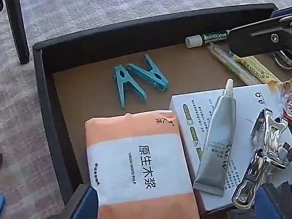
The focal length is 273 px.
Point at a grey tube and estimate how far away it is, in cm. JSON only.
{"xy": [218, 142], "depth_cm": 24.6}
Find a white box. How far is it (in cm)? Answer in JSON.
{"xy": [251, 104], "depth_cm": 28.7}
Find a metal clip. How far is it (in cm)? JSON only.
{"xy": [259, 160], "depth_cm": 23.1}
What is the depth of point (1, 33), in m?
0.325
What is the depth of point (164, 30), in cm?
33.0
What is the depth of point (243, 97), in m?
0.290
